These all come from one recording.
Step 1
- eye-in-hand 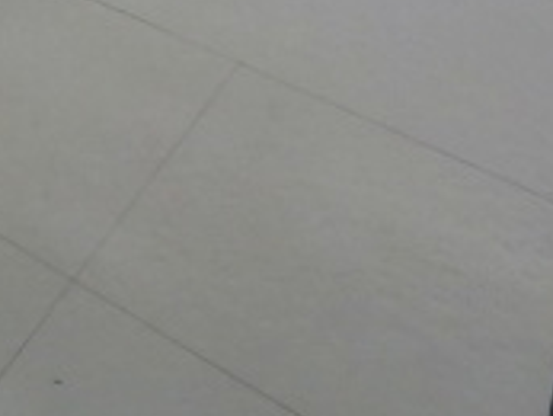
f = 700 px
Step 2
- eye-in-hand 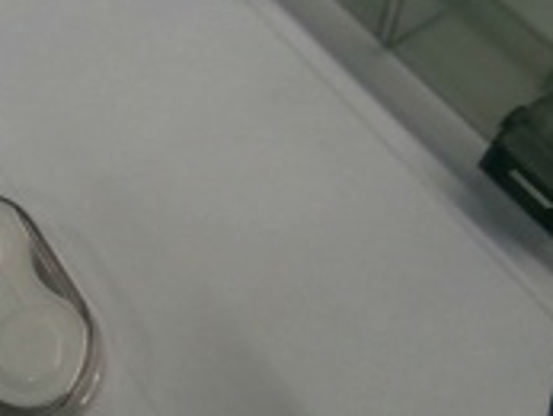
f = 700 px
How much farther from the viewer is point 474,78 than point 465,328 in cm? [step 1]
Roughly 4.5 cm.
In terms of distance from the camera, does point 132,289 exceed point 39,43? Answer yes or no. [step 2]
No.
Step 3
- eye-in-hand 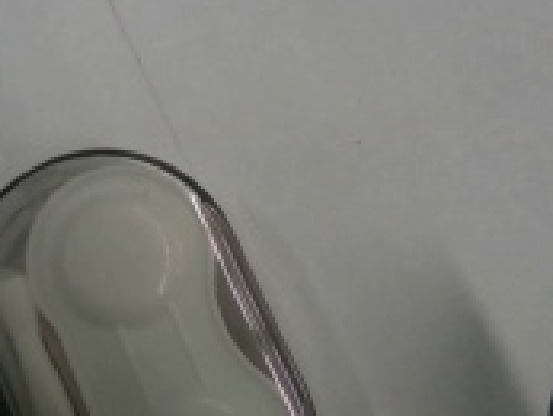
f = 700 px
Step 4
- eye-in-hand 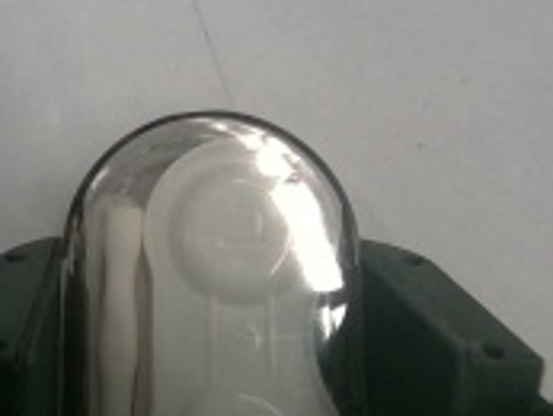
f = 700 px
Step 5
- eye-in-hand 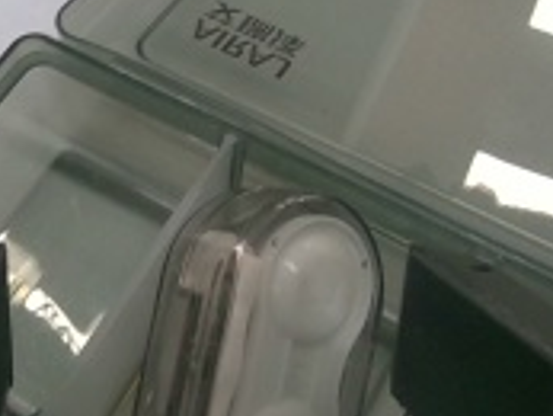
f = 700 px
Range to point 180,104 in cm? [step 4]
Point 180,104 sits about 11.9 cm away.
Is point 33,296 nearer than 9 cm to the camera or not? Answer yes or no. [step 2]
No.
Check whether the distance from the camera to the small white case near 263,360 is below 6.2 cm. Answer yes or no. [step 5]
No.
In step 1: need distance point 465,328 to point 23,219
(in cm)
It's about 12.7 cm.
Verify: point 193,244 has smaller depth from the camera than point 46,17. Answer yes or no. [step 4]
Yes.
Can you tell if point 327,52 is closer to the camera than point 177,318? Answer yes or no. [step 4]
No.
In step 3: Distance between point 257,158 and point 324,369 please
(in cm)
I get 3.7 cm.
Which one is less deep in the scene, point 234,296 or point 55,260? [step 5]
Point 234,296, by the look of it.
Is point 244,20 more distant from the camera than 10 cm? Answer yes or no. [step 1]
Yes.
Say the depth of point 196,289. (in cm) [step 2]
Somewhere near 17.8 cm.
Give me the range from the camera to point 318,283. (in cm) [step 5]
Looks like 12.3 cm.
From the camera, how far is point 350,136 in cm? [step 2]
It's roughly 20.2 cm from the lens.
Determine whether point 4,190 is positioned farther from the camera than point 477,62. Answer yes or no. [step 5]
No.
